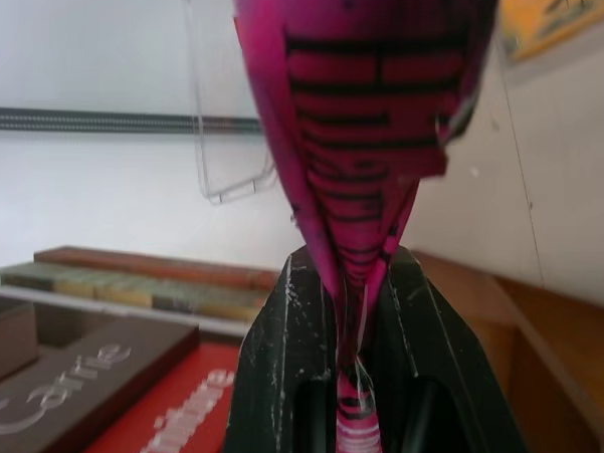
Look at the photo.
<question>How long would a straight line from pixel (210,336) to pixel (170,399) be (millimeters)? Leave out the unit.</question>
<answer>53</answer>
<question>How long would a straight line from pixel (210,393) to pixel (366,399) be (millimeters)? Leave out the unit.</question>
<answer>94</answer>
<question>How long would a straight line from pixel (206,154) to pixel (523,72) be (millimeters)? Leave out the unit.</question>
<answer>457</answer>
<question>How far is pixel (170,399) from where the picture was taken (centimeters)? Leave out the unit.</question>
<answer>14.6</answer>
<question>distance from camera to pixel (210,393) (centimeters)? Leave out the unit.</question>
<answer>15.1</answer>
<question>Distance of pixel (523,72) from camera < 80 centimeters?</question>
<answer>Yes</answer>
